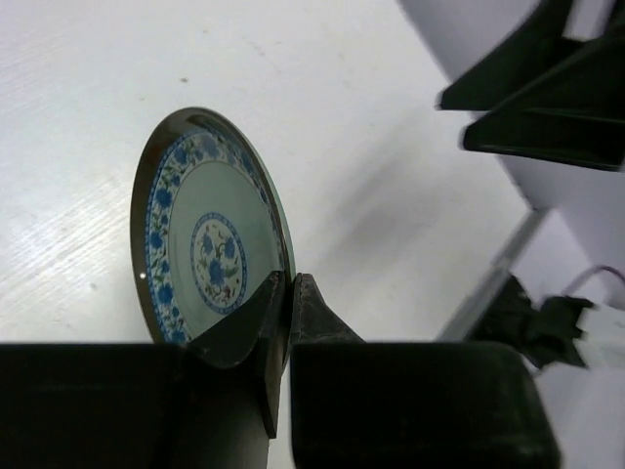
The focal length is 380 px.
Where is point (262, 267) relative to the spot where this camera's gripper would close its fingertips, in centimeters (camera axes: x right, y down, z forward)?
(-1.4, -0.4, 2.2)

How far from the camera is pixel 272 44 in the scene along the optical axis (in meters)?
0.502

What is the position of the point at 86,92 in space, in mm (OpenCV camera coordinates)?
(-229, -153, 398)

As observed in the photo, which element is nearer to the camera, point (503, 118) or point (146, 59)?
point (503, 118)

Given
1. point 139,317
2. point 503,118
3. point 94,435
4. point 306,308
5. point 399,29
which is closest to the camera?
point 94,435

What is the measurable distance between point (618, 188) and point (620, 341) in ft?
1.067

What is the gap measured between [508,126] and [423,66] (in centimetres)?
47.6

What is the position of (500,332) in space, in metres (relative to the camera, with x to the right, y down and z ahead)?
(0.289, 0.140, 0.563)

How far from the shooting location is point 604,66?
0.182 metres

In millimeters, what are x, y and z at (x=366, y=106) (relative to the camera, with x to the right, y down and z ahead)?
(89, -191, 557)

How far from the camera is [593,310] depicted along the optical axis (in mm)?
469

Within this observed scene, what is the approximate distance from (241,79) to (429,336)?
0.434 metres

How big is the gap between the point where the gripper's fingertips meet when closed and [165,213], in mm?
108

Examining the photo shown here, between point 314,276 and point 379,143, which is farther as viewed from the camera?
point 379,143

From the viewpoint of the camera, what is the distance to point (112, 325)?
0.382m

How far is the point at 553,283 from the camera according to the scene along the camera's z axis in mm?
683

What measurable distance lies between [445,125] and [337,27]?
230mm

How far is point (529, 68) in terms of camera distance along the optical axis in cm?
26.5

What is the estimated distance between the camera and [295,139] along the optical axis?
49.9cm

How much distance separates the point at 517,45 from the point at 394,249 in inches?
12.65

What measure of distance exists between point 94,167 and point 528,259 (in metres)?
0.672

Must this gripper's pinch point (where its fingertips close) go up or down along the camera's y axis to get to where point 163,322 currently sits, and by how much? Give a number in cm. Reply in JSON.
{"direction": "down", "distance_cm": 3.1}

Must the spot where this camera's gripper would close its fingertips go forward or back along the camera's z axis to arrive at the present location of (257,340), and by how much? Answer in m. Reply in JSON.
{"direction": "back", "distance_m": 0.068}

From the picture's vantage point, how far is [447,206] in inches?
23.64

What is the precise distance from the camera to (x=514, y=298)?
0.624m

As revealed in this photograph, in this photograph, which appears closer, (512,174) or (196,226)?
(196,226)

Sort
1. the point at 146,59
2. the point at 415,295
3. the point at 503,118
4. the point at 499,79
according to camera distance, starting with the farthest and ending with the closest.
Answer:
the point at 415,295, the point at 146,59, the point at 499,79, the point at 503,118
